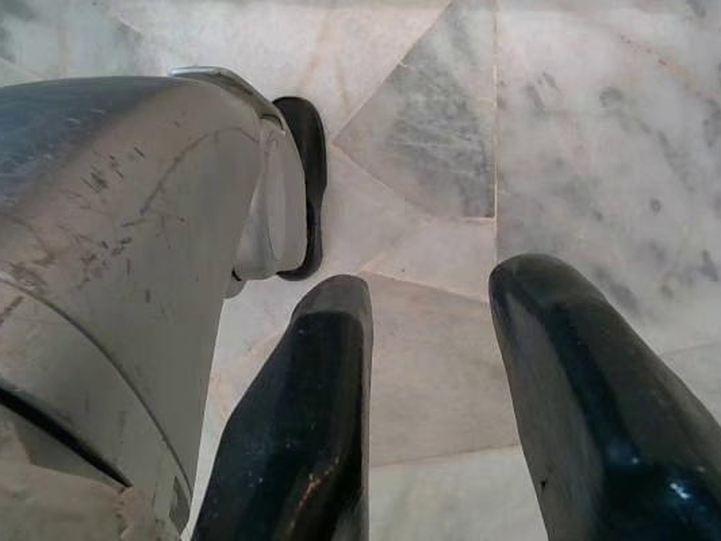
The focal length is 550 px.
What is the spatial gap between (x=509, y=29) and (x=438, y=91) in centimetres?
9.5

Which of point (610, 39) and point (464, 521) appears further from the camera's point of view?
point (464, 521)

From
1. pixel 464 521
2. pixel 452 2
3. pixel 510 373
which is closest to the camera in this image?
pixel 510 373

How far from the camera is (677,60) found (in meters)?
0.56

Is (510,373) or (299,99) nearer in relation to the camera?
(510,373)

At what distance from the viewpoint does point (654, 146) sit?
586 millimetres

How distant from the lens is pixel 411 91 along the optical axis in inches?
22.47

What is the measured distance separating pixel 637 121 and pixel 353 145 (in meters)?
0.31

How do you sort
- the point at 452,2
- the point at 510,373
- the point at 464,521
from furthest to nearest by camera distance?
the point at 464,521
the point at 452,2
the point at 510,373

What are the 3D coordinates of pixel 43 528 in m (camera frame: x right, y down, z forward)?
(-0.058, 0.047, 0.099)

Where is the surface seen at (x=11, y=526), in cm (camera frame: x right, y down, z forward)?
(-6.2, 4.5, 9.6)

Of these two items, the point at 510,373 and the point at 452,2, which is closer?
the point at 510,373

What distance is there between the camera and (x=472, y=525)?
710mm

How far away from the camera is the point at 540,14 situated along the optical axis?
55.2cm

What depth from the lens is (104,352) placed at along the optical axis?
95mm

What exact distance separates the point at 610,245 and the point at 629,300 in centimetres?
7.2

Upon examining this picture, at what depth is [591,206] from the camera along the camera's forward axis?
602 millimetres

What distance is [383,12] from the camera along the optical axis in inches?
21.70

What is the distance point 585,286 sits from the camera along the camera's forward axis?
8.2cm

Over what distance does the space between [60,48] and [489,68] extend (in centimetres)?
45.6

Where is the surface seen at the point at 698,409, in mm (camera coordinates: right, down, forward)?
(39, 16, 63)

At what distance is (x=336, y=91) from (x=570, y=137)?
0.26 meters

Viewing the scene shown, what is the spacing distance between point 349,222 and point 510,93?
8.67 inches
